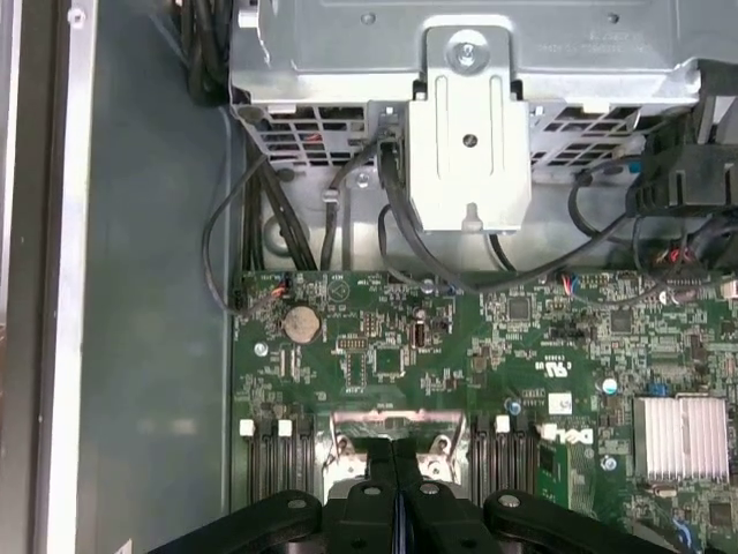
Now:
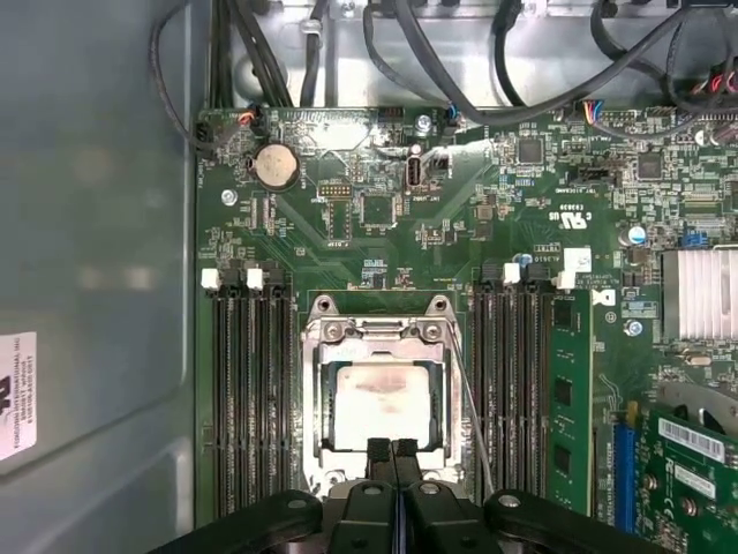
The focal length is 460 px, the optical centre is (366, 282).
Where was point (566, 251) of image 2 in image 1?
[550, 395]
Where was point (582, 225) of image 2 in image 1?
[564, 373]
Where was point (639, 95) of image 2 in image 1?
[611, 257]
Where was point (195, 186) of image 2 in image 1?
[231, 338]
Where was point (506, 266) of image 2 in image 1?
[498, 418]
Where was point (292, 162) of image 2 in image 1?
[315, 321]
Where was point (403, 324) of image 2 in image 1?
hidden
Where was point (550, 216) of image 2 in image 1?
[536, 366]
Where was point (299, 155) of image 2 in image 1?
[320, 313]
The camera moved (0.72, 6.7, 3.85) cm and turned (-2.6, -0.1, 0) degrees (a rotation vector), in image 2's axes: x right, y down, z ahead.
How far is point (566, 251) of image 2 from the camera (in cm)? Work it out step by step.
Same point in image 1: (550, 395)
Lens distortion: small
Without the rotation = (550, 395) rotated by (2.6, 0.1, 0) degrees = (549, 373)
Parallax in y = 373 - 251 = 122 px
Pixels from centre = 373 - 282 = 91 px
Depth = (focal length * move down - pixels from centre * move ahead) / parallax = (460 * 6.7 - 91 * 3.85) / 122 = (3082 - 350.35) / 122 = 2731.65 / 122 = 22.4 cm
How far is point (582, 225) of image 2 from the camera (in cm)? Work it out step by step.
Same point in image 1: (564, 373)
Lens distortion: small
Without the rotation = (564, 373) rotated by (2.6, 0.1, 0) degrees = (563, 352)
Parallax in y = 352 - 225 = 127 px
Pixels from centre = 352 - 282 = 70 px
Depth = (focal length * move down - pixels from centre * move ahead) / parallax = (460 * 6.7 - 70 * 3.85) / 127 = (3082 - 269.5) / 127 = 2812.5 / 127 = 22.1 cm
